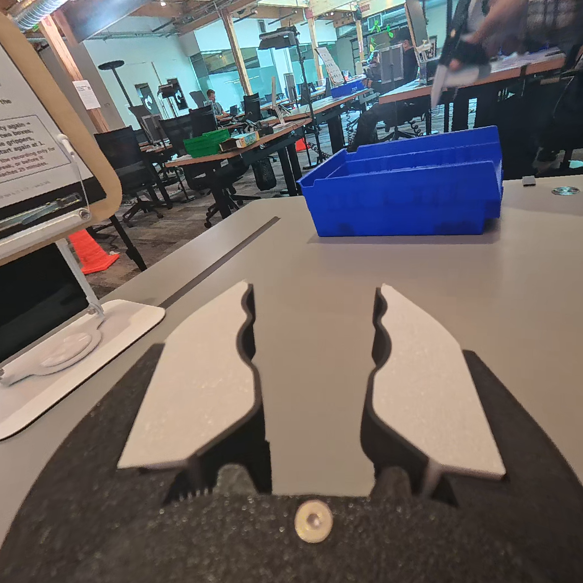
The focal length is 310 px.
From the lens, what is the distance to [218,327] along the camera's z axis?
0.099 m

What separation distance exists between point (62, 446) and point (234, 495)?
0.040 m

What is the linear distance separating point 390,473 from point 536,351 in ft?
0.879

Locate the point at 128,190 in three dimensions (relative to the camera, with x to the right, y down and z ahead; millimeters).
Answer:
(-1962, -1220, 4054)

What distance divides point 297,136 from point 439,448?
3.186m

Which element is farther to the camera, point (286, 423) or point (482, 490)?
point (286, 423)

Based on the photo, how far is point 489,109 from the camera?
61.76 inches

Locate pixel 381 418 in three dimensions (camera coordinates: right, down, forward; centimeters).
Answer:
(2.1, 2.9, 6.7)

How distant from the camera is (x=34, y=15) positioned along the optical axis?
490.5cm

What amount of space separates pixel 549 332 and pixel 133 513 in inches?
12.90

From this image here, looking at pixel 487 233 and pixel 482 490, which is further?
pixel 487 233

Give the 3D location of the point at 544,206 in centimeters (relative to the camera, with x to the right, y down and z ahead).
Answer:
(38.6, -12.8, 44.4)

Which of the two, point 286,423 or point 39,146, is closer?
point 286,423

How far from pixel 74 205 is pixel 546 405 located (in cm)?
52.2

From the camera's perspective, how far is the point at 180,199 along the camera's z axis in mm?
4921

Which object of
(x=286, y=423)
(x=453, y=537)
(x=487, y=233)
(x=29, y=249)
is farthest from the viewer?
(x=487, y=233)

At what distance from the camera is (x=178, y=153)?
331.8cm

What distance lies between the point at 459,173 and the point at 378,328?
38.2cm

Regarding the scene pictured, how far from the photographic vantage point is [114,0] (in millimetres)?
5078

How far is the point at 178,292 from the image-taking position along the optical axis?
20.45 inches

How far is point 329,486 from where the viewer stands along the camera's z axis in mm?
202

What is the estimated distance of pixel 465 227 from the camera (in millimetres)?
429

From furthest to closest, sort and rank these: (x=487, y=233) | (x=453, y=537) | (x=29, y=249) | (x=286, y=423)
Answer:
(x=487, y=233), (x=29, y=249), (x=286, y=423), (x=453, y=537)
